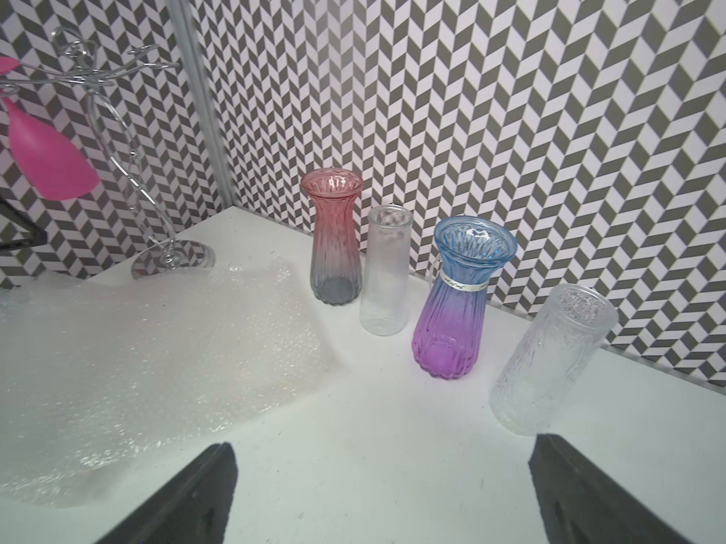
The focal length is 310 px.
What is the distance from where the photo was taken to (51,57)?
50.0 cm

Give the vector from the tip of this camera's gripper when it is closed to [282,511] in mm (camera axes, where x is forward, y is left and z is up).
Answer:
(237, 88, -197)

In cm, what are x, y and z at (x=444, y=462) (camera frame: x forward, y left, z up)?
(38.6, -10.4, -22.8)

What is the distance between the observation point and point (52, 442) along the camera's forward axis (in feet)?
1.17

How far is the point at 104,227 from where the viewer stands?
0.64 meters

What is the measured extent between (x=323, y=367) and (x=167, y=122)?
62.0 cm

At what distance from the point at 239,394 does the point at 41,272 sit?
0.50m

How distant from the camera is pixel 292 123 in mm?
667

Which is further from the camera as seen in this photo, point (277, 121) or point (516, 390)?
point (277, 121)

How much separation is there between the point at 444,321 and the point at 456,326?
1.7cm

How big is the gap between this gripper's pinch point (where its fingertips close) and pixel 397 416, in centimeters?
36.6

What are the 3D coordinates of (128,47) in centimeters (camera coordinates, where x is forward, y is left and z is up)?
(58.1, 45.0, 40.0)

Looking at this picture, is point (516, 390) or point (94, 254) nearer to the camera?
point (516, 390)

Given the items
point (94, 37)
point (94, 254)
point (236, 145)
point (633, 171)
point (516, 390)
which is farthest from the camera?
point (236, 145)

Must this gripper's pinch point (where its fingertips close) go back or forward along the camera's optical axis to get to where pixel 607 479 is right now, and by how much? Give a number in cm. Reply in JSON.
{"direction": "back", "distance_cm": 2.3}

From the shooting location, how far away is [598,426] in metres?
0.44

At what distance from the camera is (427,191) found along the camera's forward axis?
1.965ft

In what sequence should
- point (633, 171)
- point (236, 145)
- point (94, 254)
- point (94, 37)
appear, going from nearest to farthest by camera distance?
point (633, 171)
point (94, 37)
point (94, 254)
point (236, 145)

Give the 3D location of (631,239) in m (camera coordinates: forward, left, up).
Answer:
(0.487, -0.417, 0.047)

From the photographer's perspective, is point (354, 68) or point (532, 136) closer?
point (532, 136)

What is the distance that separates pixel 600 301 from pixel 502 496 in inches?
9.50

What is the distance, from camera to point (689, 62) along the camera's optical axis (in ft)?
1.22

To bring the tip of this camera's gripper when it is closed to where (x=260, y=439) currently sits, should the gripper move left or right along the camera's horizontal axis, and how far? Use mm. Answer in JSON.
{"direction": "left", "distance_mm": 131}

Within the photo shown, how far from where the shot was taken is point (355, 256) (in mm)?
553

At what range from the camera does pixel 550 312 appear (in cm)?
32.7

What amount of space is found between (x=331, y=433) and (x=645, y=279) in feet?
1.77

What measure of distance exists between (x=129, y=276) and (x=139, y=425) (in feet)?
1.07
